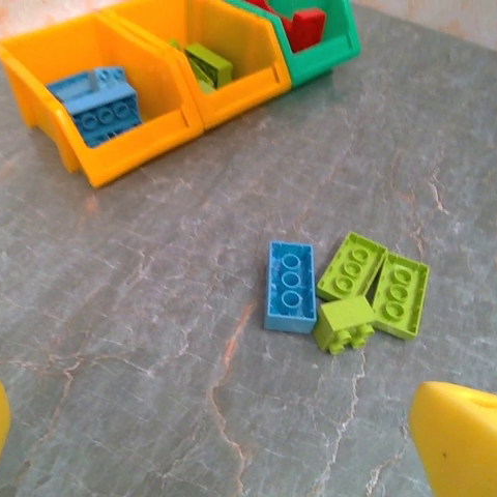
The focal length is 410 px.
How far is the blue lego at x=292, y=297 from me, looking through this camera? Use centimeters. Leave out the unit. 28.0
How far is the lime green lego at x=351, y=271 from me, looking through this camera? Use centimeters. Leave out the unit. 30.7
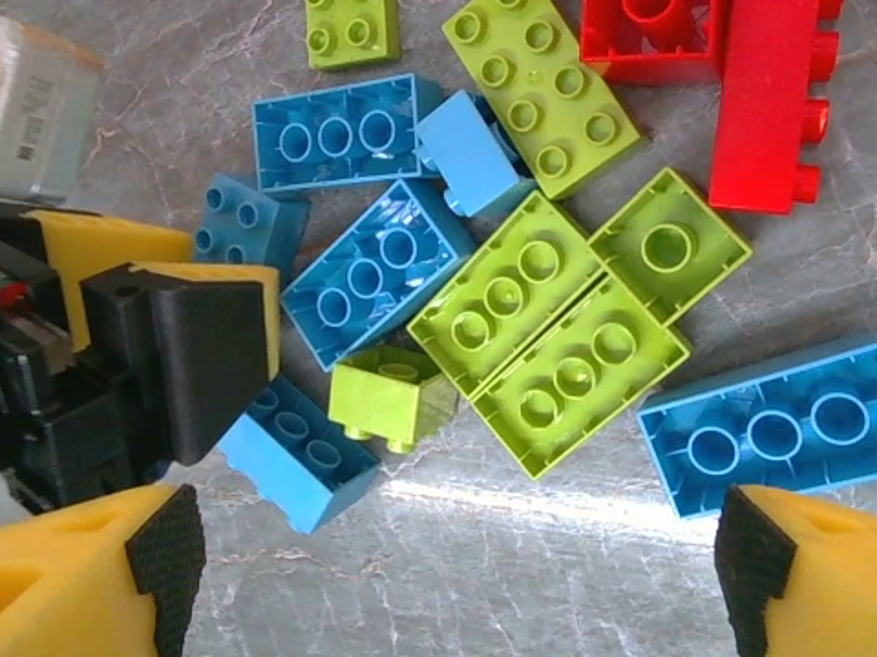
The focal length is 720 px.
How far is the lime brick at x=563, y=117 from me, looking through this camera? Use centimeters. Leave out the unit. 20.3
